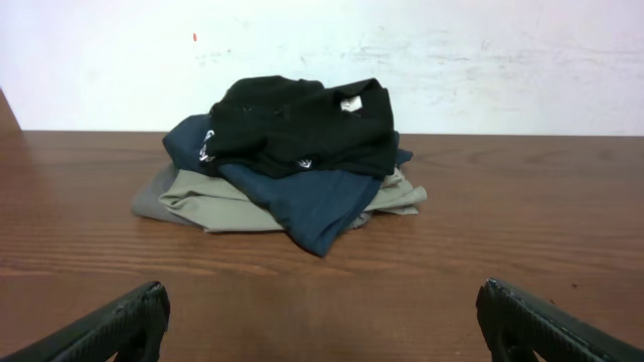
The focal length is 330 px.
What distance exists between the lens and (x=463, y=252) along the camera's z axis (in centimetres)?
35.1

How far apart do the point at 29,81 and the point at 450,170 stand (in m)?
0.737

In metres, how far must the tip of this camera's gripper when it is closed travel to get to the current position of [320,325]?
0.199

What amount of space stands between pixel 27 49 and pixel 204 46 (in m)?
0.300

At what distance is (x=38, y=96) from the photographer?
1.919 ft

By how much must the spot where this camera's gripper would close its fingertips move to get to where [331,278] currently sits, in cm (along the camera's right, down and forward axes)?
(0.8, 6.0, 22.3)

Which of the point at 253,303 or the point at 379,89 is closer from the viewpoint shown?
the point at 253,303

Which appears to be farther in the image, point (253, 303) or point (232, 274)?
point (232, 274)

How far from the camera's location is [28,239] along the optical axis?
35.9 centimetres

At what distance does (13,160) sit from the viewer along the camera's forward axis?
0.517 m

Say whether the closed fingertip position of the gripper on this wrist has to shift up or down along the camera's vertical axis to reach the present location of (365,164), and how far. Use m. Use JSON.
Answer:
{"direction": "up", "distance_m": 0.053}

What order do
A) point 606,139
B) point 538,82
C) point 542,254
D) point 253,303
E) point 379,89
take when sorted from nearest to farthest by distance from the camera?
1. point 253,303
2. point 542,254
3. point 379,89
4. point 538,82
5. point 606,139

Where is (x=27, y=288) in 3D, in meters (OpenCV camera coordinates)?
(-0.277, 0.100, 0.302)

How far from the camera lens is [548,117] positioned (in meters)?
0.605

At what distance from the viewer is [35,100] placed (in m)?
0.590

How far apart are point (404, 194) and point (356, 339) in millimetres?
185

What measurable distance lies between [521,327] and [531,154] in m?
0.582

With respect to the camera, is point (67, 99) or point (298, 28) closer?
point (298, 28)

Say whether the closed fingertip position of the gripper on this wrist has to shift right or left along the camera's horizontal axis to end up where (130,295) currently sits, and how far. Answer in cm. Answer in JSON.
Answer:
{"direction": "left", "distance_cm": 4.6}

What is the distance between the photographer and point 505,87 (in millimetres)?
575

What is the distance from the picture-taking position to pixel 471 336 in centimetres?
26.7

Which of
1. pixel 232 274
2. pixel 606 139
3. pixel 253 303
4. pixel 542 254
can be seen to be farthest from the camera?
pixel 606 139

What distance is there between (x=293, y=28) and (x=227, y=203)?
0.314 meters

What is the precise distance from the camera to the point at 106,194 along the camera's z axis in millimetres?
437

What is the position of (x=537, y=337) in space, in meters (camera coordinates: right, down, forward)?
(0.046, 0.034, 0.070)

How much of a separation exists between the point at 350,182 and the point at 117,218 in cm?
28.5

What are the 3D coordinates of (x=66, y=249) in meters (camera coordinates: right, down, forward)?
(-0.276, 0.073, 0.346)
